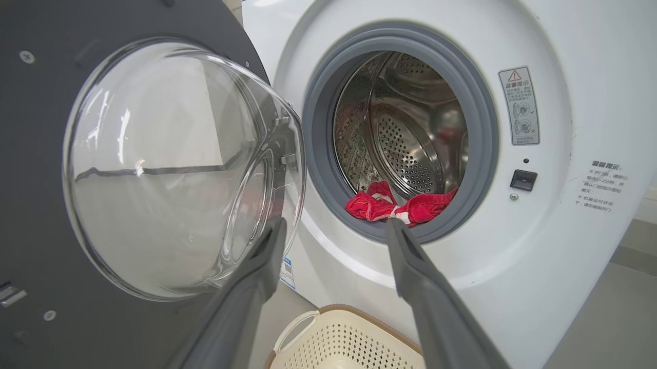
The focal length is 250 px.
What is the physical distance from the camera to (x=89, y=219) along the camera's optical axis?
191 mm

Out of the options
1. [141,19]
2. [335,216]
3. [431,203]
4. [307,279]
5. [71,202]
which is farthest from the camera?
[307,279]

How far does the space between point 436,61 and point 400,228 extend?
296 mm

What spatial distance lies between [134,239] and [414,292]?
24.6 cm

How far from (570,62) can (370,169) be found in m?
0.593

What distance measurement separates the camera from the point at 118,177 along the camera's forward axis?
0.204 metres

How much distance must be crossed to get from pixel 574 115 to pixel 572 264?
160mm

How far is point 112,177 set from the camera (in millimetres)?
200

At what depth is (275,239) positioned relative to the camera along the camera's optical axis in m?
0.096

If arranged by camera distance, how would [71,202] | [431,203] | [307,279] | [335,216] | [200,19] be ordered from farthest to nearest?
1. [307,279]
2. [335,216]
3. [431,203]
4. [200,19]
5. [71,202]

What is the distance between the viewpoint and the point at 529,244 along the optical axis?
293 mm

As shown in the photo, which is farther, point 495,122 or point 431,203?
point 431,203

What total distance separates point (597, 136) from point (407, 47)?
0.225m

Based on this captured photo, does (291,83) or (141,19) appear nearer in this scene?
(141,19)

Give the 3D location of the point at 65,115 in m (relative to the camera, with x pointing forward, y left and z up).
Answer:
(0.171, 0.186, 0.065)

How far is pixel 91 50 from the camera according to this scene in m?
0.180

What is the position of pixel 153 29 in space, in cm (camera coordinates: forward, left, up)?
(22.4, 16.0, 16.2)

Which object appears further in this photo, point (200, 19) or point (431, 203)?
point (431, 203)

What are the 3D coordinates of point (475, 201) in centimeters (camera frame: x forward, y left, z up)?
(33.0, -19.5, 0.5)

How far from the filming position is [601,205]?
23.3 centimetres

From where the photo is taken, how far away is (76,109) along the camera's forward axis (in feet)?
0.580

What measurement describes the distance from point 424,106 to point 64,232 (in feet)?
2.431

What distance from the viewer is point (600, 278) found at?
0.255 meters
